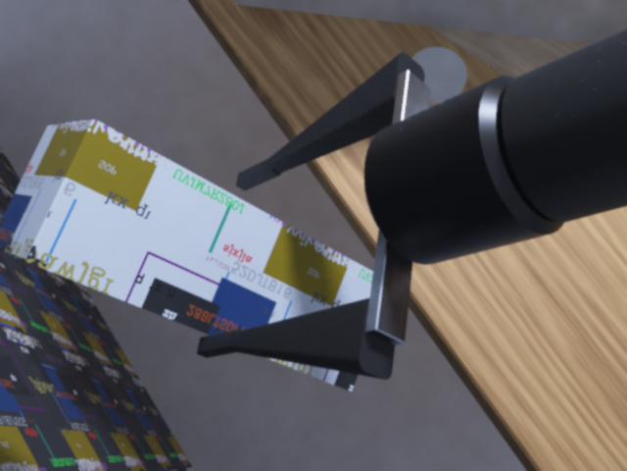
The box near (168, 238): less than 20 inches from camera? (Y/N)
Y.
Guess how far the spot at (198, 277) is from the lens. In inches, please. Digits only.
13.6
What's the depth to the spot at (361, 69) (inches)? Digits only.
21.7
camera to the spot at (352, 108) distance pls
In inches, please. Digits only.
13.1
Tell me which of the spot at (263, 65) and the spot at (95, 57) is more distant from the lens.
spot at (95, 57)
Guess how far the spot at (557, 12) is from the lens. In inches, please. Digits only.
20.6
